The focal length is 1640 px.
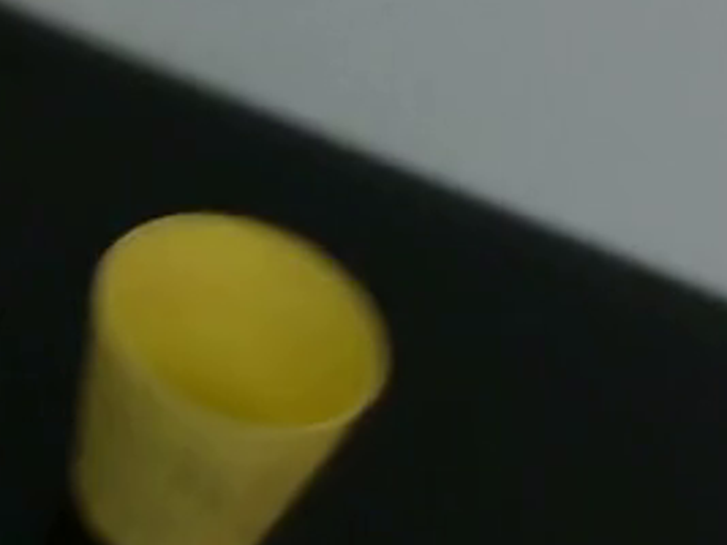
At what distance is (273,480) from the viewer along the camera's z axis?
17.03 inches

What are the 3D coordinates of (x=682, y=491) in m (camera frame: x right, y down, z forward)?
(0.109, 0.076, 0.576)

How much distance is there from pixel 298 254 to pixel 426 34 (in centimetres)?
19.0

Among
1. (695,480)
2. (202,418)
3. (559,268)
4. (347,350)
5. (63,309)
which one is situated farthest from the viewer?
(559,268)

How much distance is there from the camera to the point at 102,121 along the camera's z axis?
60.6 cm

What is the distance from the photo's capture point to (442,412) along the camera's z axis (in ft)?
1.835

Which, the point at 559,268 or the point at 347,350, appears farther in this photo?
the point at 559,268

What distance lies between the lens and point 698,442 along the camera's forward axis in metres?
0.598

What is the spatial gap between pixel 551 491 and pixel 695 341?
119mm

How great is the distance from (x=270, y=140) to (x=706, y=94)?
161mm

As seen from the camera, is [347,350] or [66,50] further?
[66,50]

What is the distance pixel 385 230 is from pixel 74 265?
130mm

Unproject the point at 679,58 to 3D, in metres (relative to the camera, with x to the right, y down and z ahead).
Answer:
(0.114, -0.077, 0.621)

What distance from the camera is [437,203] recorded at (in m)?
0.645

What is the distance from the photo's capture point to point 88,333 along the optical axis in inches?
20.62

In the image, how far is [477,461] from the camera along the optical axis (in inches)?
21.62

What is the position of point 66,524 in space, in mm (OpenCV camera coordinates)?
(-85, 73, 466)

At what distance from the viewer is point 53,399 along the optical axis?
0.498 meters

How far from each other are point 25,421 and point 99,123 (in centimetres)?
15.3

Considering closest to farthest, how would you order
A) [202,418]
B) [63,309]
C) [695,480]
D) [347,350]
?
[202,418] → [347,350] → [63,309] → [695,480]

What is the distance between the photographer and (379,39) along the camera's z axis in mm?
634

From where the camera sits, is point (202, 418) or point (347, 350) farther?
point (347, 350)

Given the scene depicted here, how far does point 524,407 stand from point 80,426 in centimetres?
18.1
